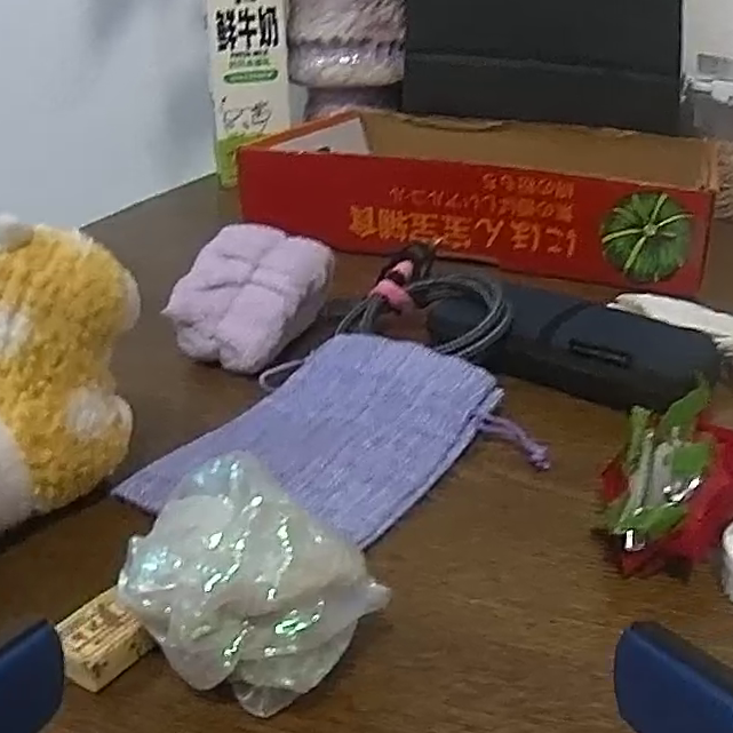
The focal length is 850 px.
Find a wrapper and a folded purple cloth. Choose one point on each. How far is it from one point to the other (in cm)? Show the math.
Wrapper: pixel (255, 587), depth ≈ 19.9 cm
Folded purple cloth: pixel (249, 301), depth ≈ 40.0 cm
Offset across the image ≈ 10.0 cm
Depth offset = 40.0 − 19.9 = 20.1 cm
Total distance = √(offset across the image² + depth offset²) = √(10.0² + 20.1²) = 22.5 cm
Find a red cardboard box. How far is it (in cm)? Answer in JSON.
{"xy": [478, 215], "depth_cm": 53.1}
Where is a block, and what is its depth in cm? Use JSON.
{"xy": [103, 638], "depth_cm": 23.0}
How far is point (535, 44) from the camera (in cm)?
67.9
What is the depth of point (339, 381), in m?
0.37
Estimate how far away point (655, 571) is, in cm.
26.7
